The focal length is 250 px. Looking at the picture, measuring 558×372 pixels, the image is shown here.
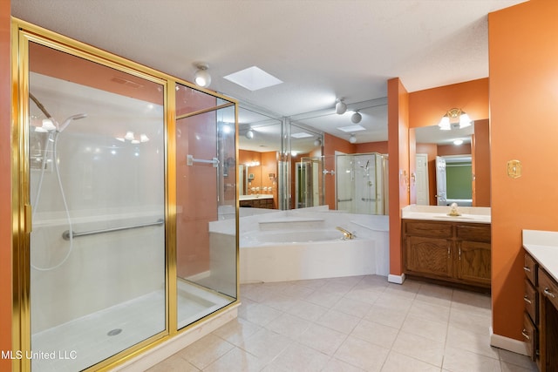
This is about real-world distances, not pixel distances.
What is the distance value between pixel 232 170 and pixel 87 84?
5.22 feet

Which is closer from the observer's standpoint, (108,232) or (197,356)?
(197,356)

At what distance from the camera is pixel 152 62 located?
2.69 metres

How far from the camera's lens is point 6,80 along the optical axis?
1158 mm

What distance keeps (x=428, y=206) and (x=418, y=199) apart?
0.17m

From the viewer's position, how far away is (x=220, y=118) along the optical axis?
3150mm

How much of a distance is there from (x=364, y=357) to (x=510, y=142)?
6.35 feet

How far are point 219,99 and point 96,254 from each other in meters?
2.01

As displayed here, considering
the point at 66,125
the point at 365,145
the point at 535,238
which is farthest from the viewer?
the point at 365,145

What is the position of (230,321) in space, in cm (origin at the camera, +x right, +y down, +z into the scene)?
(-45, 127, 232)

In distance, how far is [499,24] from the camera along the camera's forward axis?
1.90 meters

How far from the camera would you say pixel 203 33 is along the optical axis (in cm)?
216

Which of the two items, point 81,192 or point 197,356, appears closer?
point 197,356

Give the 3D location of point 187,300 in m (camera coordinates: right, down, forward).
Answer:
(-0.92, 1.15, 2.46)

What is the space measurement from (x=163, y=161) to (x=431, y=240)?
10.1 feet

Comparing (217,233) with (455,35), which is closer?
(455,35)

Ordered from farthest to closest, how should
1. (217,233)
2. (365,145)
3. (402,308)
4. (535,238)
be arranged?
(365,145), (217,233), (402,308), (535,238)

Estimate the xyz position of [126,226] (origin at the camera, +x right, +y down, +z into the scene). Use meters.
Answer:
(-1.58, 0.42, 2.56)

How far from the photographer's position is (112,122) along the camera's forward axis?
2430 millimetres

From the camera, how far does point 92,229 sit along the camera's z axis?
2342 millimetres

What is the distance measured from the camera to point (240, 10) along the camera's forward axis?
1865mm

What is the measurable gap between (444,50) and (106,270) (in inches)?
156

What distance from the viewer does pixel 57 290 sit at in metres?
2.11
